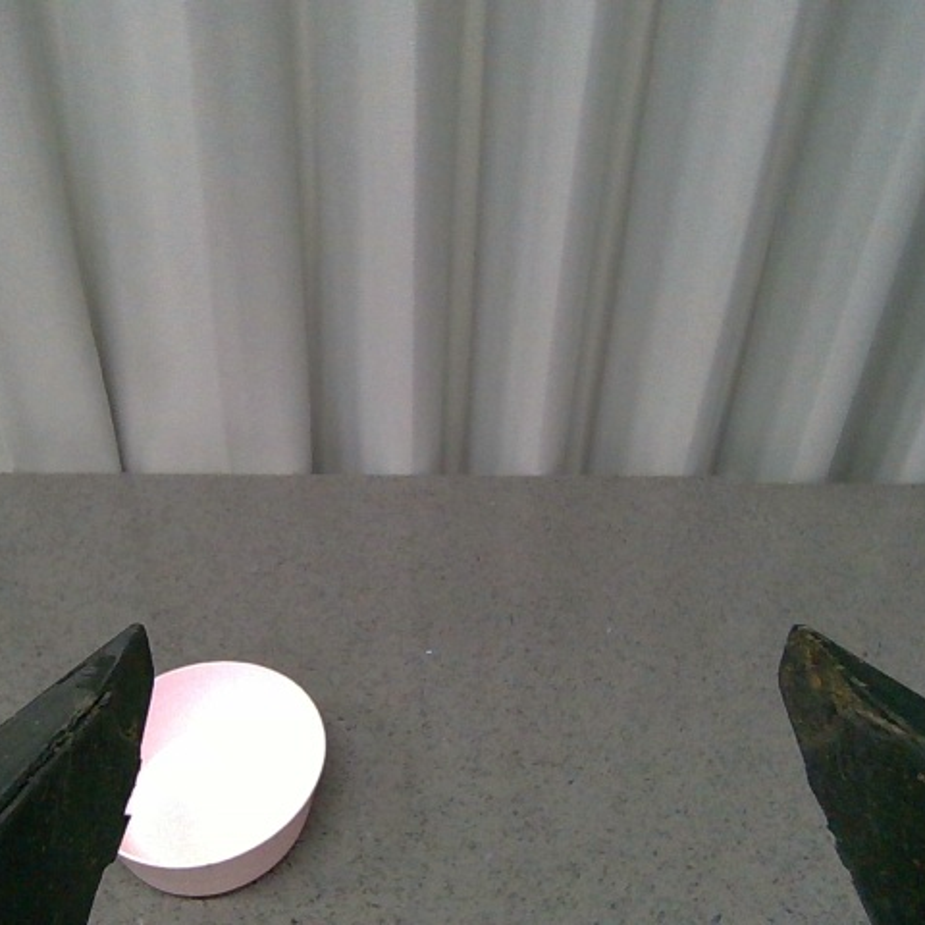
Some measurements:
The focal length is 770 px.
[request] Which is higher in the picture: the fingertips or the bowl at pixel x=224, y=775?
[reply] The fingertips are higher in the picture.
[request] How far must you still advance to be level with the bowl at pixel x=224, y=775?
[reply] 20.9 centimetres along the approach axis.
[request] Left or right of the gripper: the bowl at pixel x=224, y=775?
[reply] Should be left.
